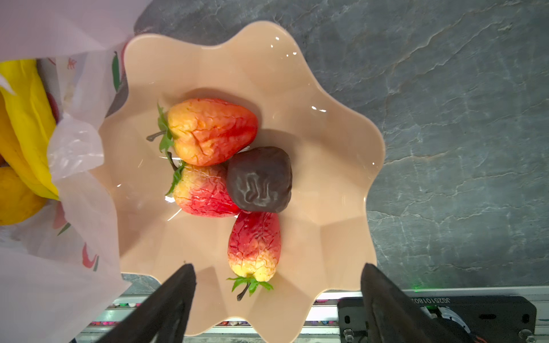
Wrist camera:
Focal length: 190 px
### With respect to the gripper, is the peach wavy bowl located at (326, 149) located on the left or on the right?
right

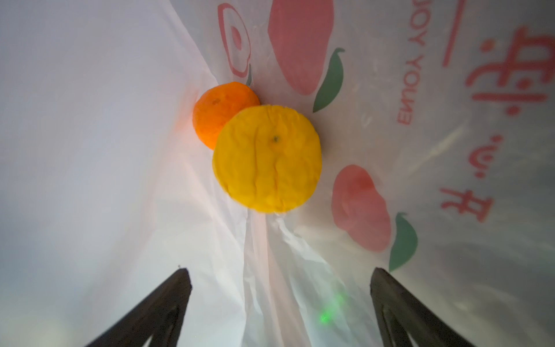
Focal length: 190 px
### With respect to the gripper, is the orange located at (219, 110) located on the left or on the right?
left

